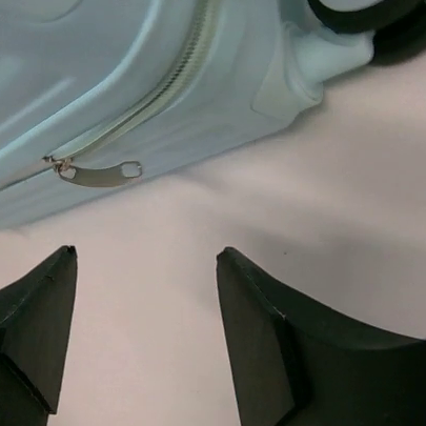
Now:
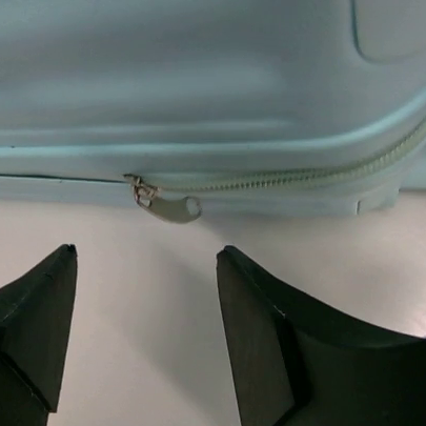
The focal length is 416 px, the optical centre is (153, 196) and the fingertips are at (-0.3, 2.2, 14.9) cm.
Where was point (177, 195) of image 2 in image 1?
[100, 162]
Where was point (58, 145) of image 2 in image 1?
out of view
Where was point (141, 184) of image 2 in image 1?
[56, 162]
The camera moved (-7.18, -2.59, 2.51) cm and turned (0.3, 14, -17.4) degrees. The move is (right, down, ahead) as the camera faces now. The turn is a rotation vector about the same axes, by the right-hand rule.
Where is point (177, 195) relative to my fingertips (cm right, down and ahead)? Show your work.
In image 1: (100, 162)
Lens distortion: small
Without the rotation = (100, 162) rotated by (-0.3, -14, 17.4) degrees = (6, 131)
Parallax in x = 6 - 177 = -171 px
Pixels from centre = 6 - 153 = -147 px
Depth = (focal length * move right - pixels from centre * move ahead) / parallax = (416 * (-7.18) - (-147) * 2.51) / (-171) = (-2986.88 - (-368.97)) / (-171) = -2617.91 / (-171) = 15.3 cm
Right of the camera = (x - centre x) * depth / focal length = (177 - 153) * 15.3 / 416 = 0.9 cm
Down from the camera = (y - centre y) * depth / focal length = (195 - 196) * 15.3 / 416 = 0.0 cm
From the fingertips = (right, down, depth) - fingertips = (0.9, 0.0, 15.3) - (-0.3, 2.2, 14.9) = (1.2, -2.2, 0.4) cm
Is that point where the fingertips would close? no
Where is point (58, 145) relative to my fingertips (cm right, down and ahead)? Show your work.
In image 1: out of view, so can't triangulate
Depth: about 14.6 cm
Right of the camera = (x - centre x) * depth / focal length = (58 - 153) * 14.6 / 416 = -3.3 cm
Down from the camera = (y - centre y) * depth / focal length = (145 - 196) * 14.6 / 416 = -1.8 cm
From the fingertips = (right, down, depth) - fingertips = (-3.3, -1.8, 14.6) - (-0.3, 2.2, 14.9) = (-3.0, -4.0, -0.3) cm
Is that point where the fingertips would close? no
